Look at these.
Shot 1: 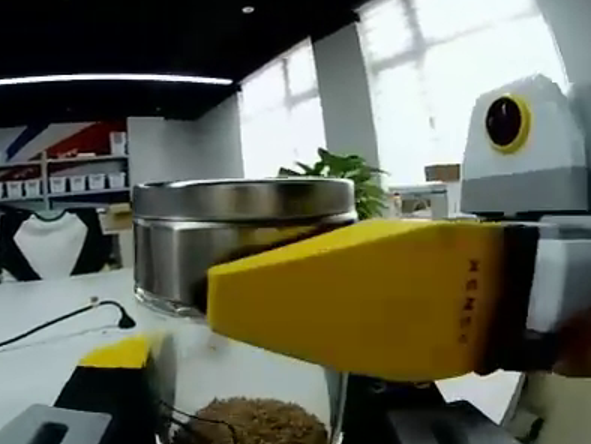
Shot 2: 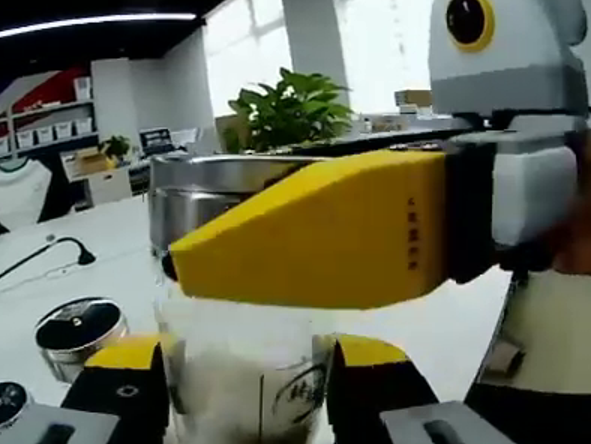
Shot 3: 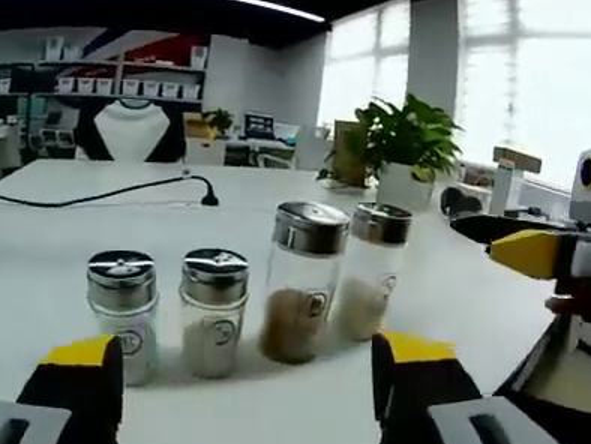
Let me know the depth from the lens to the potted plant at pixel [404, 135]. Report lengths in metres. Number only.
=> 0.91
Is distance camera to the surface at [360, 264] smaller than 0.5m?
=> Yes.
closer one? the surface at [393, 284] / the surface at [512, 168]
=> surface at [393, 284]
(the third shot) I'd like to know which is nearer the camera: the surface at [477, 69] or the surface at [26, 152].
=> surface at [477, 69]
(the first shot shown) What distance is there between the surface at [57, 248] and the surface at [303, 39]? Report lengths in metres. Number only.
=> 3.17
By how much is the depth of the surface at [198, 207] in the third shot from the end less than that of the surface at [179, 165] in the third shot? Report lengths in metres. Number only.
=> 1.04
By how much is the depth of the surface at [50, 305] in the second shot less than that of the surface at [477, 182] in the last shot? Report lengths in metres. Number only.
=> 1.35
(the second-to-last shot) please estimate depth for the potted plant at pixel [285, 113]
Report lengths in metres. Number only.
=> 0.84
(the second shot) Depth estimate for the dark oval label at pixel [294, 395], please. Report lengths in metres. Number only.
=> 0.08
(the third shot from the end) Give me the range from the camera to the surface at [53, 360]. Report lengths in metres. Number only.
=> 0.36
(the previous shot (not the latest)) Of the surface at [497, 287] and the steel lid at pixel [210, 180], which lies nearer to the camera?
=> steel lid at pixel [210, 180]
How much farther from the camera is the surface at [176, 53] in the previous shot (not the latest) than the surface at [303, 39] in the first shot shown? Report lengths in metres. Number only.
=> 1.27
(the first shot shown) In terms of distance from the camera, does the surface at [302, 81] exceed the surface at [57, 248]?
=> Yes.
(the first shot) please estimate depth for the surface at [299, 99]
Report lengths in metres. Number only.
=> 3.35
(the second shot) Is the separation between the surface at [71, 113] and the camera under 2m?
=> No.
